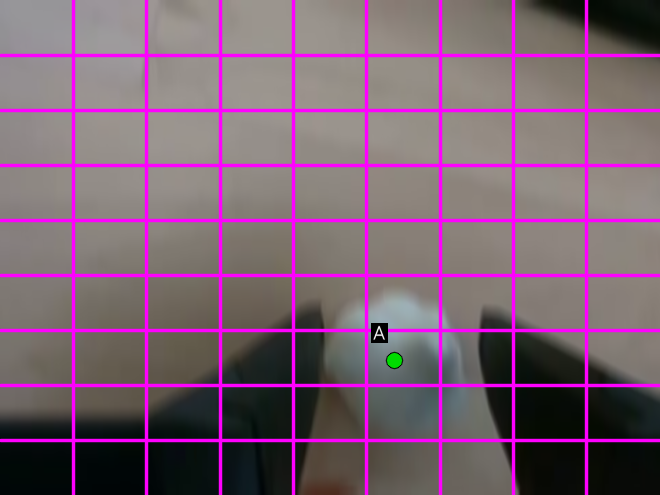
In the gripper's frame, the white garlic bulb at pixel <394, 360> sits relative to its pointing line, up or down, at 0.014 m down.
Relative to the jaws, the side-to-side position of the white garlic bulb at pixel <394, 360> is 0.002 m to the left.
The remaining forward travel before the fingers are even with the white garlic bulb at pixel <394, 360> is 0.006 m.
